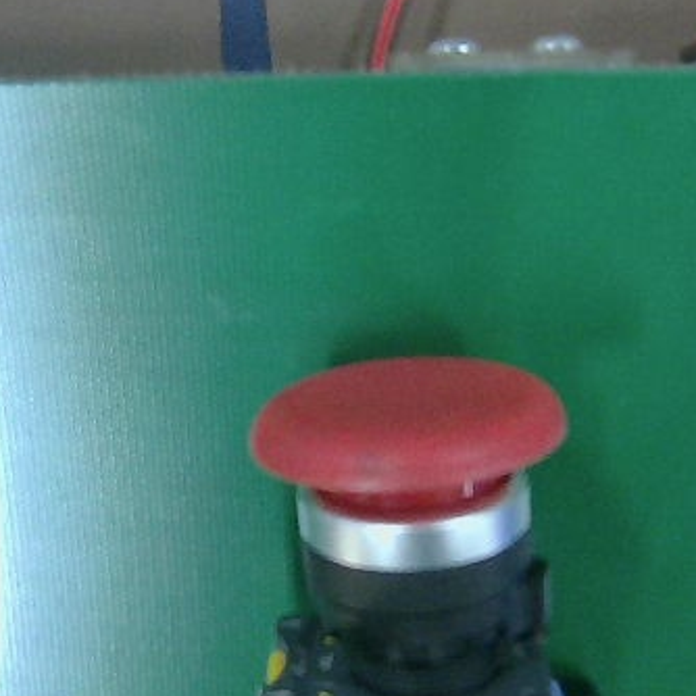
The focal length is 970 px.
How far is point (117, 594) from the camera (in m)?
0.15
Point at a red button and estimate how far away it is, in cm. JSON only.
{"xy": [407, 440], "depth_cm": 11.7}
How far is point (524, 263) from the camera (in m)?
0.14
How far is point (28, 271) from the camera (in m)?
0.14
